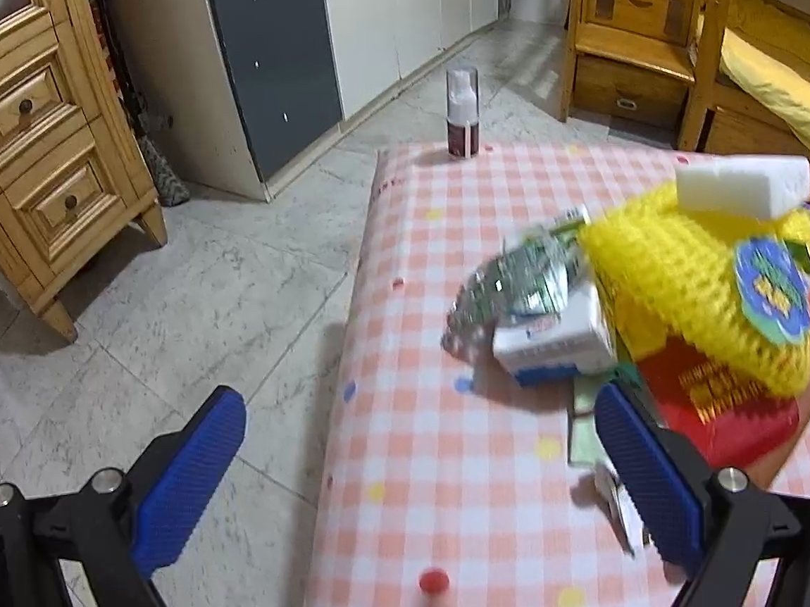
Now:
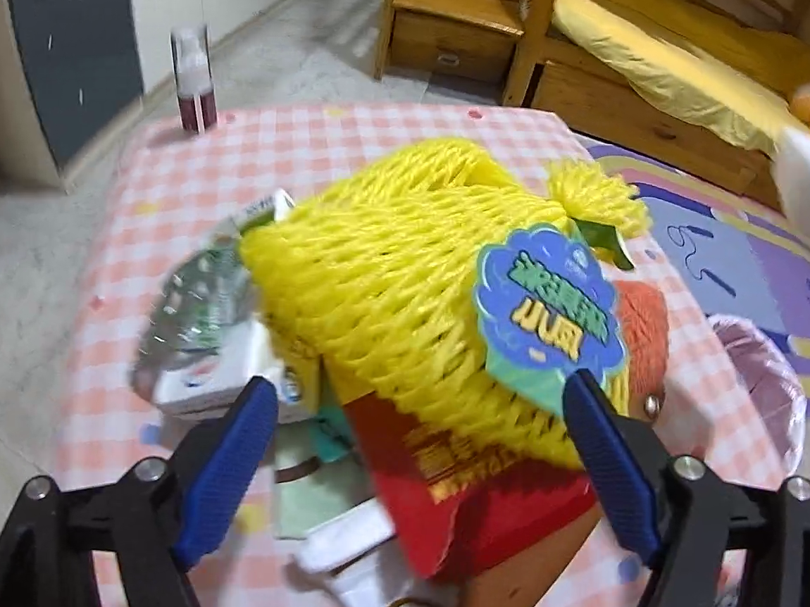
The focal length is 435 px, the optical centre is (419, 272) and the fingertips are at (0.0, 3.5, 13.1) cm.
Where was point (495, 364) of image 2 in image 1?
[747, 311]
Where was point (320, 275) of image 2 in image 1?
[644, 253]
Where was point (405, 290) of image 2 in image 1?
[696, 265]
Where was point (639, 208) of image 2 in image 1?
out of view
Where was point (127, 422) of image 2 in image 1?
[439, 375]
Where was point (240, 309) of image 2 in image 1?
[572, 281]
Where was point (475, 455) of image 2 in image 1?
[725, 391]
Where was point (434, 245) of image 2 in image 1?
[708, 239]
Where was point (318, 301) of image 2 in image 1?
[644, 269]
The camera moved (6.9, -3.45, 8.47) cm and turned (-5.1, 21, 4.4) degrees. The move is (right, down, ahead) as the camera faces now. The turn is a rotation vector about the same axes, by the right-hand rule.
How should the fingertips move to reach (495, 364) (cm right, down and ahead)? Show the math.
In image 1: (747, 311)
Lens distortion: significant, but it mostly cancels in the depth
With the camera's turn undone = (747, 311) rotated by (5.1, -21, -4.4) degrees = (544, 253)
Parallax in y = 253 − 364 = -111 px
Pixels from centre = 253 − 272 = -19 px
Depth = (focal length × move down − pixels from centre × move ahead) / parallax = (435 × (-3.45) − (-19) × 8.47) / (-111) = (-1500.75 − (-160.93)) / (-111) = -1339.82 / (-111) = 12.1 cm
Right of the camera = (x − centre x) × depth / focal length = (495 − 419) × 12.1 / 435 = 2.1 cm
Down from the camera = (y − centre y) × depth / focal length = (364 − 272) × 12.1 / 435 = 2.6 cm
Offset = (right, down, depth) − fingertips = (2.1, 2.6, 12.1) − (0.0, 3.5, 13.1) = (2.1, -0.9, -1.0) cm
Is that point where the fingertips would close? maybe
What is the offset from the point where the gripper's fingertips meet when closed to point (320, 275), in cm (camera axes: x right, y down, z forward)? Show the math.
In image 1: (644, 253)
Lens distortion: too large to triangulate
Depth ≈ 14.4 cm
Right of the camera = (x − centre x) × depth / focal length = (320 − 419) × 14.4 / 435 = -3.3 cm
Down from the camera = (y − centre y) × depth / focal length = (275 − 272) × 14.4 / 435 = 0.1 cm
Offset = (right, down, depth) − fingertips = (-3.3, 0.1, 14.4) − (0.0, 3.5, 13.1) = (-3.3, -3.4, 1.3) cm
Is that point where the fingertips would close? no
